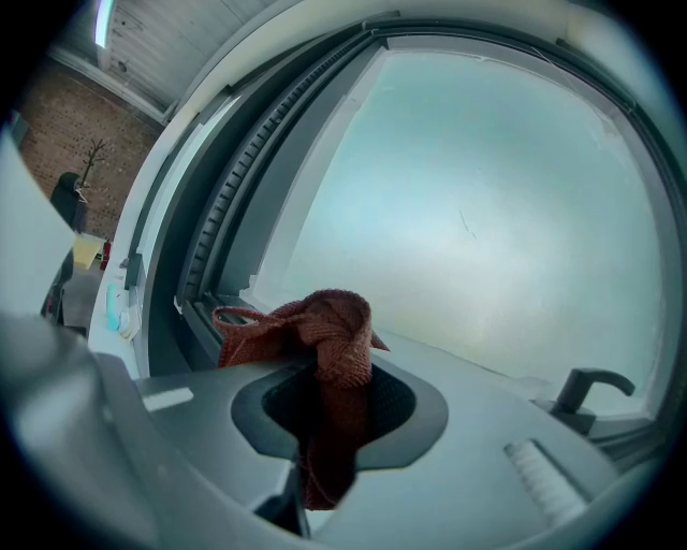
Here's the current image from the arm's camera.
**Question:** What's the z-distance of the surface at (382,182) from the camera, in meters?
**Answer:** It's about 0.171 meters away.

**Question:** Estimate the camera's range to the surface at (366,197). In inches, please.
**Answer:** The surface at (366,197) sits about 6.9 inches away.

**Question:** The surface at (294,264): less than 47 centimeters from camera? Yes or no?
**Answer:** yes

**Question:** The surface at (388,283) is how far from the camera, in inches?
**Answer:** About 5.9 inches from the camera.

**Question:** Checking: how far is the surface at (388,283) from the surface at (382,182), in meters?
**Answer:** It's about 0.115 meters.

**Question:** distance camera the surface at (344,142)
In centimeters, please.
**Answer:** 20.4 centimeters.

